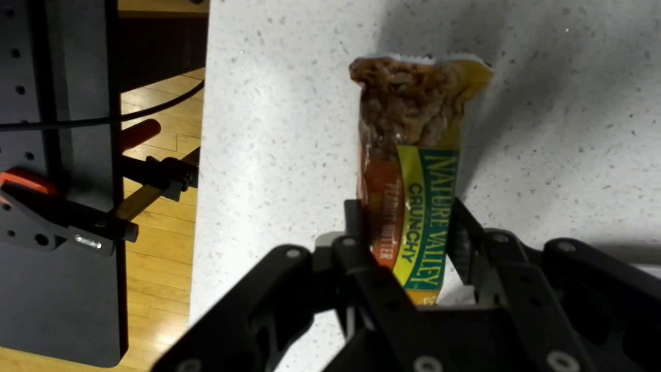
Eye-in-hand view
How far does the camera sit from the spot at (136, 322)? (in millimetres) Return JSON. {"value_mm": 1495}
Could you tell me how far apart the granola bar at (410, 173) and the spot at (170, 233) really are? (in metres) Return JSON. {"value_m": 1.320}
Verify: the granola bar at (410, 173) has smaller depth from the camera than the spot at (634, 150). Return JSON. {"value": true}
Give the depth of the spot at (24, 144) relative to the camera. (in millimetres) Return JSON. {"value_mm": 282}
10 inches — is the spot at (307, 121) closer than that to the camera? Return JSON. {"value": true}
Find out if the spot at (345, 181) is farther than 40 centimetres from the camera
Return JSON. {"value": false}
